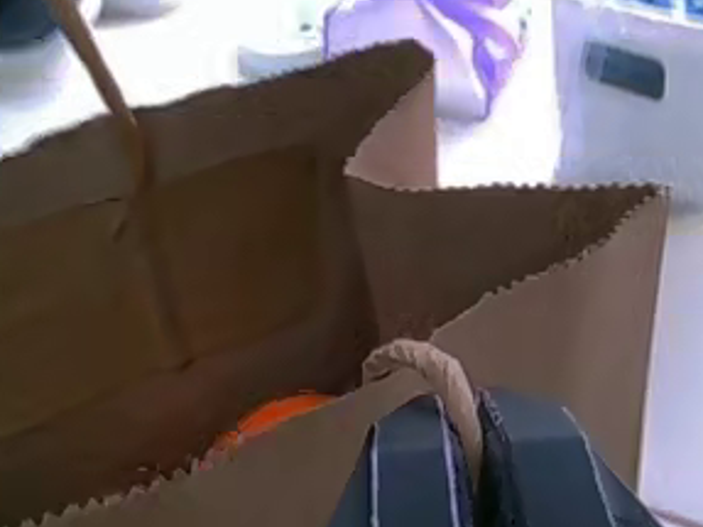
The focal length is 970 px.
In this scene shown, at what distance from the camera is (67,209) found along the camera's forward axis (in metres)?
0.277

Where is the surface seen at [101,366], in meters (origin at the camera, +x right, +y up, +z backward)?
(-0.076, -0.032, -0.298)

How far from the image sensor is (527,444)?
0.078 metres

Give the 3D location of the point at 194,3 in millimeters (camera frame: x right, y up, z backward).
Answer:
(-103, 171, -664)

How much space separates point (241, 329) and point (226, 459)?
19.5 cm

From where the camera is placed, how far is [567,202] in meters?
0.168

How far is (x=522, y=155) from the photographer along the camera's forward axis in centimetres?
47.5

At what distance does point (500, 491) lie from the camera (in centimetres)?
7.4

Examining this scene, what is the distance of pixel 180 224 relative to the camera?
289 millimetres

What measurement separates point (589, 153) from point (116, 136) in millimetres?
230

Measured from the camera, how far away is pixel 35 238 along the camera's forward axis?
276mm

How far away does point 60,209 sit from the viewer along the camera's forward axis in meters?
0.276

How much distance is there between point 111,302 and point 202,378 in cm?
3.9

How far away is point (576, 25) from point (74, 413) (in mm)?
254

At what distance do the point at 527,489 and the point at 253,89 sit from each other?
0.739ft

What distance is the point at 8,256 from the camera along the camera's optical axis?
0.275 metres

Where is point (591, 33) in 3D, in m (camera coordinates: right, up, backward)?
(0.098, 0.093, -0.402)

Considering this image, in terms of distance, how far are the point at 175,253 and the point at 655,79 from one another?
21.4 centimetres
